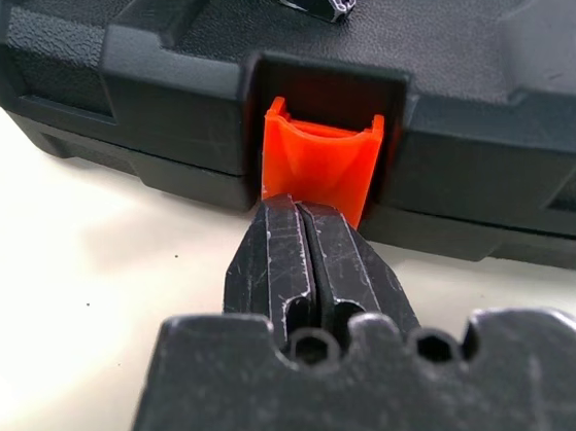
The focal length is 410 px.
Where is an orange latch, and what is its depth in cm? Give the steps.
Location: (322, 154)
Endpoints: (262, 152), (373, 172)
Size in pixels = √((373 - 262)² + (172 - 152)²) = 113 px
True size ≈ 2.7 cm
Distance = focal length · true size / size in pixels = 410 · 2.7 / 113 = 9.8 cm
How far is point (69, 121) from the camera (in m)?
0.119
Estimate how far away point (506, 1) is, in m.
0.109
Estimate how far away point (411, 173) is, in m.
0.096
